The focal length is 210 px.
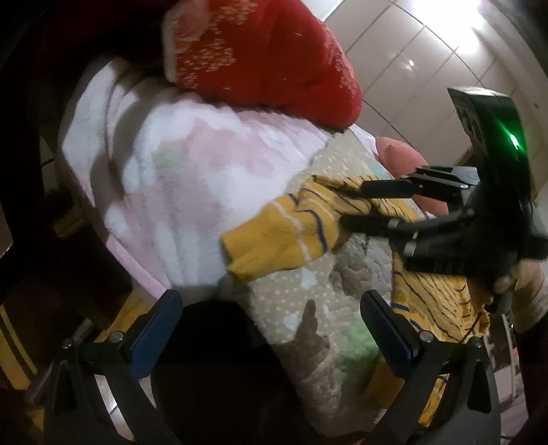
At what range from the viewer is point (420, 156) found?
0.677 meters

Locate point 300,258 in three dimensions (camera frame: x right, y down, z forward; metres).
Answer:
(0.021, 0.022, 0.155)

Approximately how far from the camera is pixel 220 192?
0.171m

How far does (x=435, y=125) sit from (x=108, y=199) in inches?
100.95

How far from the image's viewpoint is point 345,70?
33.6cm

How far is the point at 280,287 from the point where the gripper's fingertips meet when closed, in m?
0.033

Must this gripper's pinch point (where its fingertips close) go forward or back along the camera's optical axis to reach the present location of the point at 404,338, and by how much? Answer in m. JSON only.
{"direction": "back", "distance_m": 0.069}

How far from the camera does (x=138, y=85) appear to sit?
0.175m

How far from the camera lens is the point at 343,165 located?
371mm

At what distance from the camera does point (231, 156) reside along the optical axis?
0.181m

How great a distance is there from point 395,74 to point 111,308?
264.7 centimetres

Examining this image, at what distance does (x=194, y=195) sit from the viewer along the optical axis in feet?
0.567

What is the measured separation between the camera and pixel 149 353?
65mm

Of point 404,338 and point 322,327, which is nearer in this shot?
point 404,338

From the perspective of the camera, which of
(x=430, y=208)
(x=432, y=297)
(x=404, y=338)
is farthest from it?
(x=430, y=208)

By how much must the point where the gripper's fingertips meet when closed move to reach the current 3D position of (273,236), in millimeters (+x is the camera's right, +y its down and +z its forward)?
(1, -30, 22)

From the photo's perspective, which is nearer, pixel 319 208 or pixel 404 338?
pixel 404 338

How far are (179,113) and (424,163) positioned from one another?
867 millimetres

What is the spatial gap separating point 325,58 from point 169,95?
283 mm

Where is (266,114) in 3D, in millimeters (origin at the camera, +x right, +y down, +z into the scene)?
(-10, -211, 347)

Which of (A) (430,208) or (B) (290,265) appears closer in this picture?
(B) (290,265)

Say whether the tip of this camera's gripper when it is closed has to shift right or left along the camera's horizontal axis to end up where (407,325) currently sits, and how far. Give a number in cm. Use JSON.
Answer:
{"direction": "right", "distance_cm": 5.8}

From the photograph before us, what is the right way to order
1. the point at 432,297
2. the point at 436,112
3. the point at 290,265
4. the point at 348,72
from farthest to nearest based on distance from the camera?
the point at 436,112, the point at 348,72, the point at 432,297, the point at 290,265

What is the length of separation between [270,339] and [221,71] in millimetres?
279

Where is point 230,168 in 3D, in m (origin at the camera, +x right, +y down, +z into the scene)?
(-0.036, -0.053, 0.176)

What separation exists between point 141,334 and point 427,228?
0.608ft

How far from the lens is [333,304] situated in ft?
0.559
